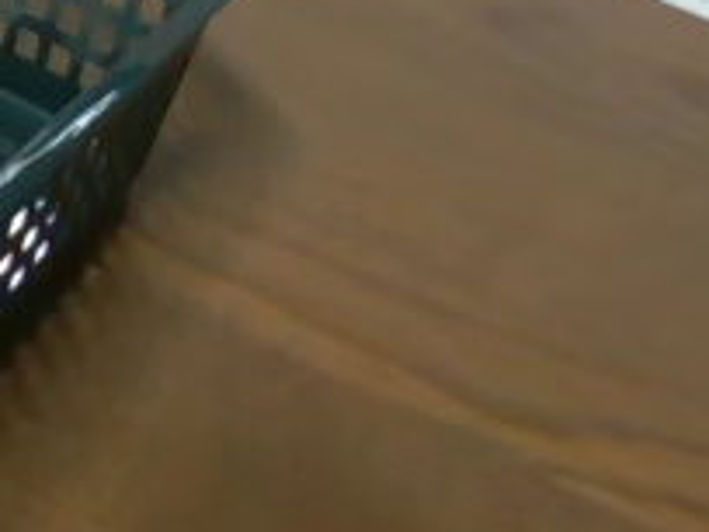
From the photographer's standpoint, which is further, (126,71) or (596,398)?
(596,398)

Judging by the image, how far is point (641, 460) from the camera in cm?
34.9

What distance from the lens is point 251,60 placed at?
0.43 meters

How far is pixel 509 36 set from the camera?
51.9 centimetres

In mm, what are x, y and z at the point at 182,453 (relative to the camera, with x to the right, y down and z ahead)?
(-45, 48, 287)

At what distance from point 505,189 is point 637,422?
0.11m

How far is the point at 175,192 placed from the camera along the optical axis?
1.183 feet

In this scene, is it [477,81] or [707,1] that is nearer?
[477,81]

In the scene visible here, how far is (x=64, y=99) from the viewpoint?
0.35 meters

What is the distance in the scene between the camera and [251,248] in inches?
13.95

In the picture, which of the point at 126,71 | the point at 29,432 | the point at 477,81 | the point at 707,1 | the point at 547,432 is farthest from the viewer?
the point at 707,1

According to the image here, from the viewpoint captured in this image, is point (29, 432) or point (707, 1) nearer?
point (29, 432)

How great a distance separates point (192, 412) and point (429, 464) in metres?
0.07

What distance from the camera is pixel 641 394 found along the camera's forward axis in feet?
1.22

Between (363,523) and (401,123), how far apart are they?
0.612 ft

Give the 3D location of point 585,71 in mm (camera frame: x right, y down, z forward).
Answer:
(98, -85, 518)

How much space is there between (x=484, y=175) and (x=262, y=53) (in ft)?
0.32

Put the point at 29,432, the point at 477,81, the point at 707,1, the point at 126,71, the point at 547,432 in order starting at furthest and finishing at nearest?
the point at 707,1
the point at 477,81
the point at 547,432
the point at 29,432
the point at 126,71

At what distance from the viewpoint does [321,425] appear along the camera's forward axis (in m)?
0.31

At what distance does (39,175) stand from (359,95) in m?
0.24

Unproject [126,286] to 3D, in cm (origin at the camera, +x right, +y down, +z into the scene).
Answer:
(-6.6, 0.6, 32.2)

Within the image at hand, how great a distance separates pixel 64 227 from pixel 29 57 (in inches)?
3.53

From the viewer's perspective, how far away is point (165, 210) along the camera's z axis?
0.35 m
